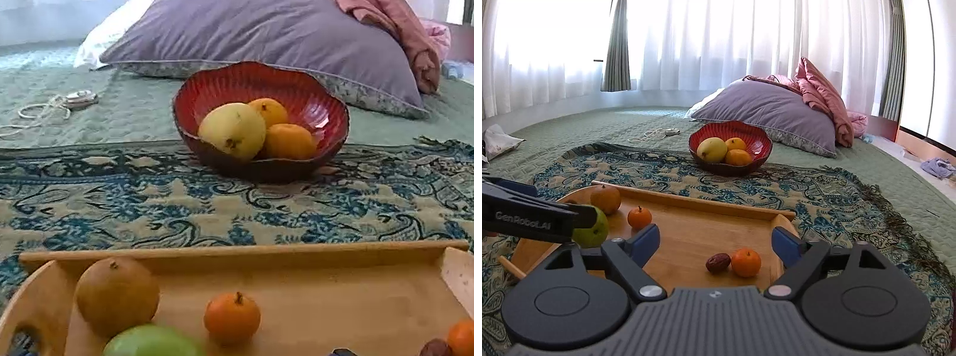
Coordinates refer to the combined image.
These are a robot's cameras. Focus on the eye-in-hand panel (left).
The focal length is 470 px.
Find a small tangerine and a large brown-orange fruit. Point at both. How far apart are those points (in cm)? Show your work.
Small tangerine: pixel (232, 318), depth: about 27.7 cm
Large brown-orange fruit: pixel (118, 296), depth: about 27.2 cm
Difference across the image: about 6.9 cm
Depth difference = 27.7 - 27.2 = 0.5 cm
Distance = sqrt(difference across the image^2 + depth difference^2) = sqrt(6.9^2 + 0.5^2) = 6.9 cm
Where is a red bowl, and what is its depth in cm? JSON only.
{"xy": [325, 120], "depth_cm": 56.0}
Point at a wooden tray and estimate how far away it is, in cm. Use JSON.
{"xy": [312, 252], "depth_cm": 35.1}
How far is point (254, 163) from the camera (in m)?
0.49
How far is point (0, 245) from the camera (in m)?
0.39
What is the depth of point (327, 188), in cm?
49.4
